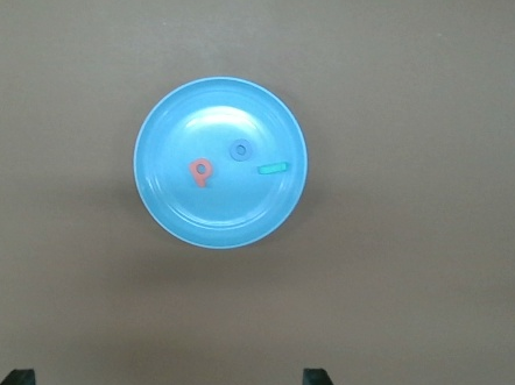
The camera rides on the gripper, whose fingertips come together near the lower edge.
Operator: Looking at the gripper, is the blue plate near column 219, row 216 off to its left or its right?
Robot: right
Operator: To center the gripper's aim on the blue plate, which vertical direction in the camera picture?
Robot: up
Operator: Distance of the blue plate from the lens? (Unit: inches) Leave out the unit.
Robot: 21.4
